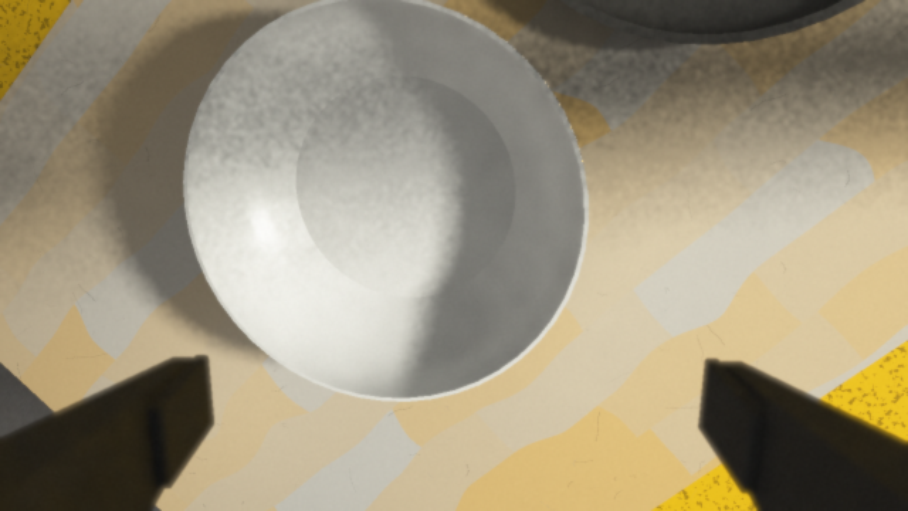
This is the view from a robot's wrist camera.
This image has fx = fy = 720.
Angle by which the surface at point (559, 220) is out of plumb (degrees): 41
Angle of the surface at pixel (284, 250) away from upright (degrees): 53
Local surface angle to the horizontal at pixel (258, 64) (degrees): 69
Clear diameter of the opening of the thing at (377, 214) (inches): 6.1
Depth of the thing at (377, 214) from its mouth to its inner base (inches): 1.7
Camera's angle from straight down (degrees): 19
